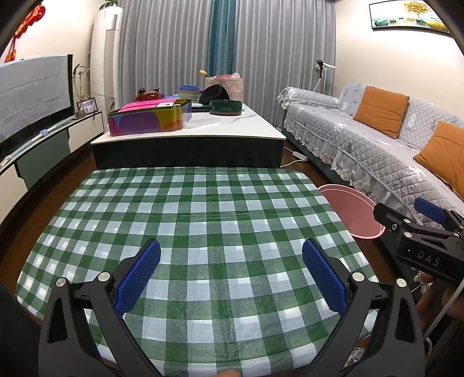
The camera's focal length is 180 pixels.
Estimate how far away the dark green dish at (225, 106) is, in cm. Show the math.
Physical span ~ 14.0 cm
Opposite edges: (209, 107), (242, 107)
Span in the image = 242 - 209 = 33 px
Depth = focal length * physical span / span in the image = 180 * 14.0 / 33 = 76.4 cm
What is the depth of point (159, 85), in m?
1.857
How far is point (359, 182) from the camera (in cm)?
73.6
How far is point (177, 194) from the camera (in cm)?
39.5
